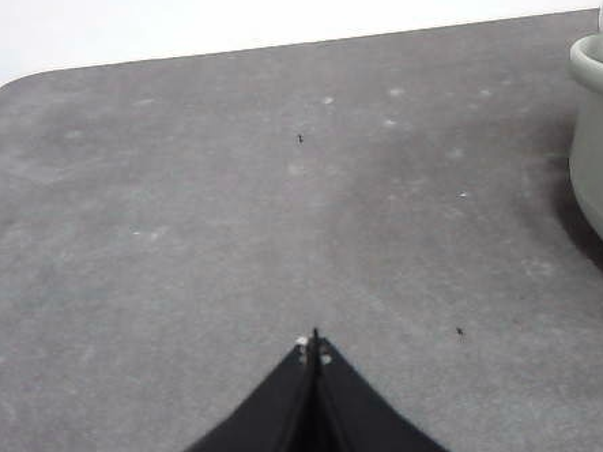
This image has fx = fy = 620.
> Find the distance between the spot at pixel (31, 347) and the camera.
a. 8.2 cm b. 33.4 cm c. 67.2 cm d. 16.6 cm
b.
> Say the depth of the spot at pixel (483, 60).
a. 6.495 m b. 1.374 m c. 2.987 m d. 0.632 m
d.
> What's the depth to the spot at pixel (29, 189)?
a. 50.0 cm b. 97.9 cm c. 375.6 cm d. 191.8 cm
a.
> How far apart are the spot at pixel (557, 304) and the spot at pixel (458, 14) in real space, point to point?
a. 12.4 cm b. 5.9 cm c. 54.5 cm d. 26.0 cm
c.
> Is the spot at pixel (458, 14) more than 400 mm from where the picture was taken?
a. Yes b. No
a.
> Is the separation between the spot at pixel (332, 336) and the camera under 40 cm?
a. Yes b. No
a.
